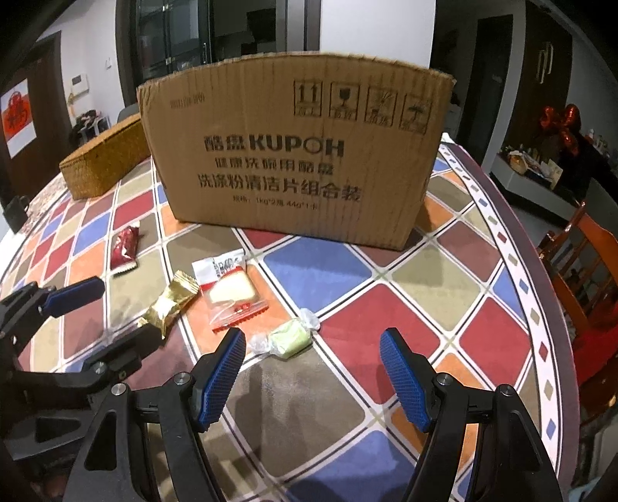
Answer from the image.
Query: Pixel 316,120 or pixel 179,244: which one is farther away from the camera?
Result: pixel 179,244
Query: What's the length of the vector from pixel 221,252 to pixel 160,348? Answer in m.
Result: 0.097
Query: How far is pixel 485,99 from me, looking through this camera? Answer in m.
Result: 1.688
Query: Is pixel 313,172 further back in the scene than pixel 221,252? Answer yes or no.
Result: no
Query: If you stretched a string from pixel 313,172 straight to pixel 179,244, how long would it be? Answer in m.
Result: 0.143
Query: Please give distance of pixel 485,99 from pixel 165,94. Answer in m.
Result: 3.190
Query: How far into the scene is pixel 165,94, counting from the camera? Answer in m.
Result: 0.114
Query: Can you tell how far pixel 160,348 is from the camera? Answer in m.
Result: 0.137
